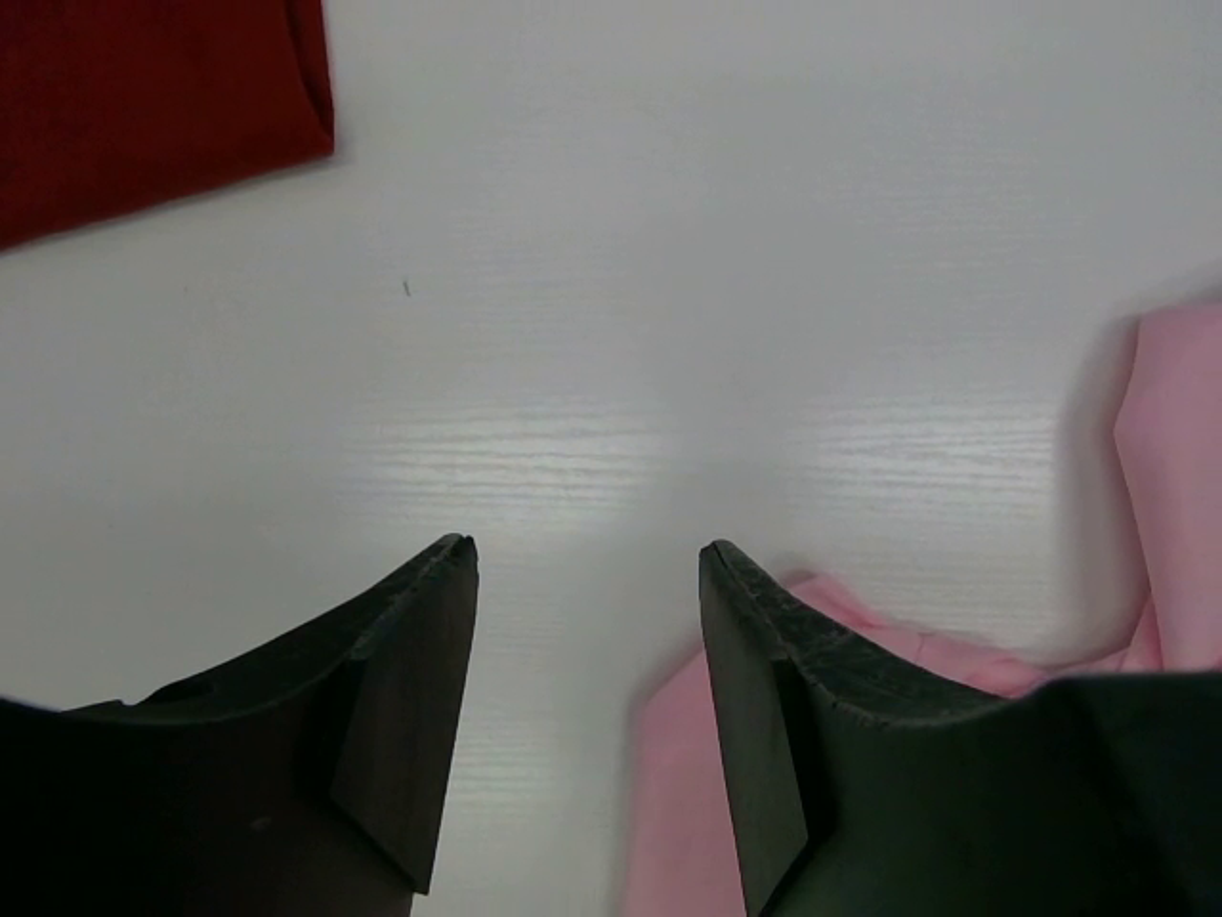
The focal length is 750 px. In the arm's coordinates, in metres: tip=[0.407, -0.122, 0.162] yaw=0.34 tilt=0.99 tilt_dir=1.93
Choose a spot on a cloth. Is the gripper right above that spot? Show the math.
Cloth: pixel (138, 104)
Spot straight below the gripper: (617, 547)
Offset right in the image ≈ -0.184 m
Offset up in the image ≈ 0.173 m
Image right, in the arm's axes = (cos(yaw), sin(yaw)) = (cos(0.34), sin(0.34)) = (0.943, 0.333)
Image up, in the arm's axes = (-sin(yaw), cos(yaw)) = (-0.333, 0.943)
Move = offset right * image right + offset up * image up = -0.184 * (0.943, 0.333) + 0.173 * (-0.333, 0.943) = (-0.231, 0.102) m
New position = tip + move = (0.407, -0.122) + (-0.231, 0.102) = (0.176, -0.020) m
Distance to move = sqrt((-0.231)^2 + 0.102^2) = 0.253 m
Lined up (within 0.02 m)? 0.253 >= 0.02, so no
